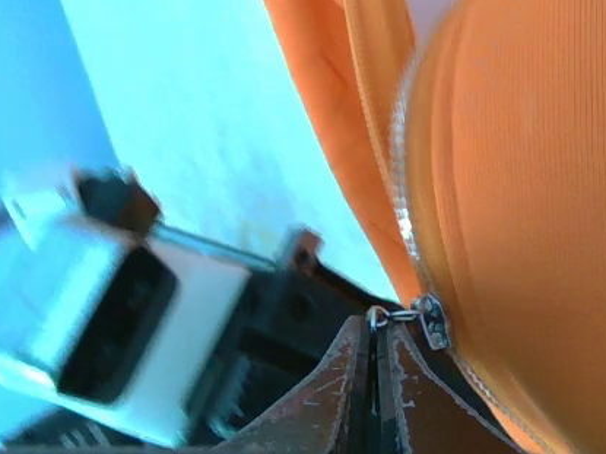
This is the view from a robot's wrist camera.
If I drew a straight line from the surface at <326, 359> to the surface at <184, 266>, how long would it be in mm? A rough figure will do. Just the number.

96

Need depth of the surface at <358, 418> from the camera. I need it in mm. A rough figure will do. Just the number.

84

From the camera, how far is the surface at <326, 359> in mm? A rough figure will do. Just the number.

110

